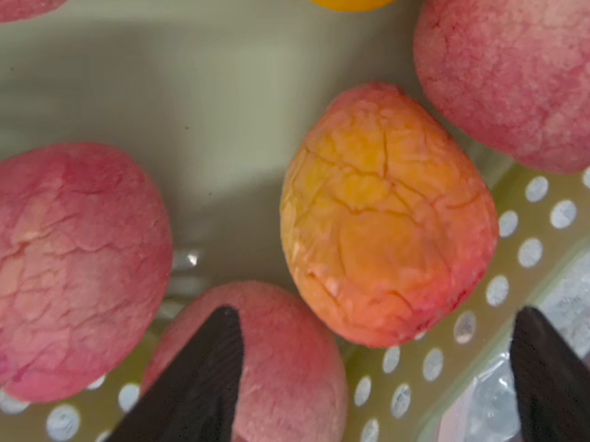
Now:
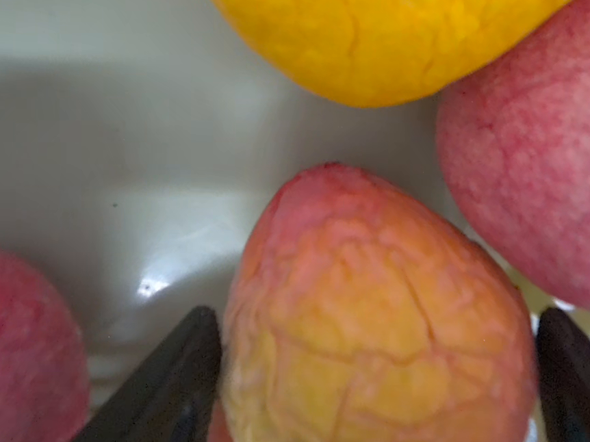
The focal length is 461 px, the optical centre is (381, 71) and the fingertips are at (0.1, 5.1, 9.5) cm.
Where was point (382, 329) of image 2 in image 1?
[357, 151]
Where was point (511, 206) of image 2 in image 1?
[452, 74]
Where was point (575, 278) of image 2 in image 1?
[497, 117]
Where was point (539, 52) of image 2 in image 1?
out of view
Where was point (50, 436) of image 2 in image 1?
[151, 260]
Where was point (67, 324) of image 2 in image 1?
[159, 196]
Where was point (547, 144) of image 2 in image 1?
[469, 23]
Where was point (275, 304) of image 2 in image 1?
[310, 137]
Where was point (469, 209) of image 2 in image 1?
[432, 89]
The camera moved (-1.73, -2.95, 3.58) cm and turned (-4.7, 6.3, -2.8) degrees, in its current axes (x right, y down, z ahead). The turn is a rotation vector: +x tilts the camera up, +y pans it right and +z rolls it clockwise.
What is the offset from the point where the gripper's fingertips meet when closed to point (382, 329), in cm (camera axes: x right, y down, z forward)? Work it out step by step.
In image 1: (357, 151)
Lens distortion: small
Without the rotation = (357, 151) rotated by (4.7, -6.3, 2.8) degrees = (303, 111)
Parallax in y = 111 - 329 = -218 px
Pixels from centre = 111 - 71 = 40 px
Depth = (focal length * move down - pixels from centre * move ahead) / parallax = (461 * (-2.95) - 40 * 3.58) / (-218) = (-1359.95 - 143.2) / (-218) = -1503.15 / (-218) = 6.9 cm
Right of the camera: about 0.0 cm
Down from the camera: about 3.6 cm
From the fingertips = (right, down, depth) - fingertips = (0.0, 3.6, 6.9) - (0.1, 5.1, 9.5) = (-0.1, -1.5, -2.6) cm
Would the fingertips close on that exact spot? no
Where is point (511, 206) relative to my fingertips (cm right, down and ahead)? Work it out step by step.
In image 1: (452, 74)
Lens distortion: small
Without the rotation = (452, 74) rotated by (4.7, -6.3, 2.8) degrees = (402, 38)
Parallax in y = 38 - 206 = -168 px
Pixels from centre = 38 - 71 = -33 px
Depth = (focal length * move down - pixels from centre * move ahead) / parallax = (461 * (-2.95) - (-33) * 3.58) / (-168) = (-1359.95 - (-118.14)) / (-168) = -1241.81 / (-168) = 7.4 cm
Right of the camera: about 2.1 cm
Down from the camera: about 2.0 cm
From the fingertips = (right, down, depth) - fingertips = (2.1, 2.0, 7.4) - (0.1, 5.1, 9.5) = (2.0, -3.1, -2.1) cm
Would the fingertips close on that exact spot? no
